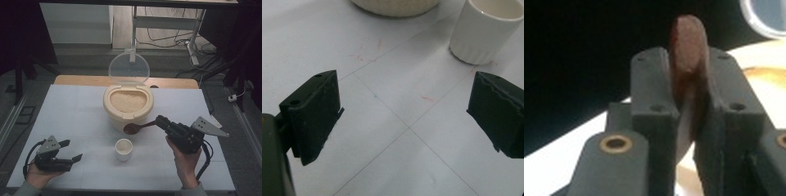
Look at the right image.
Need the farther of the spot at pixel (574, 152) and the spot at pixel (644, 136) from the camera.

the spot at pixel (574, 152)

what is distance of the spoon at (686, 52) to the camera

approx. 3.6 inches

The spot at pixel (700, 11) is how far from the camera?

approx. 62.3 inches

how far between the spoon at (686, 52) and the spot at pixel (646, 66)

approx. 0.6 inches

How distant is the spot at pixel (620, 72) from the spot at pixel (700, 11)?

approx. 16.0 inches

